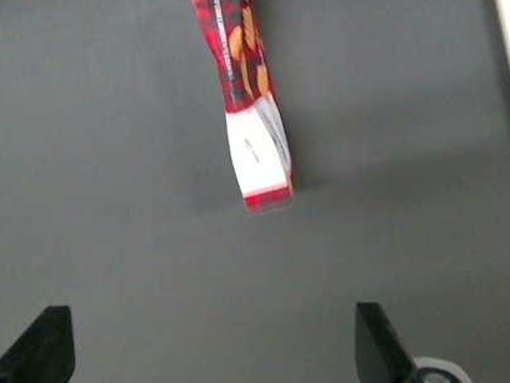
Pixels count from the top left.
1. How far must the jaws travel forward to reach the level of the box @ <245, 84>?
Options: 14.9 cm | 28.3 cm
28.3 cm
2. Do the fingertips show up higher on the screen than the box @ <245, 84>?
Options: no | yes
no
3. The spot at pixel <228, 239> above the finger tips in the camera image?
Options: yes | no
yes
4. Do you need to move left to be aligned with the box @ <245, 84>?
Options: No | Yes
No
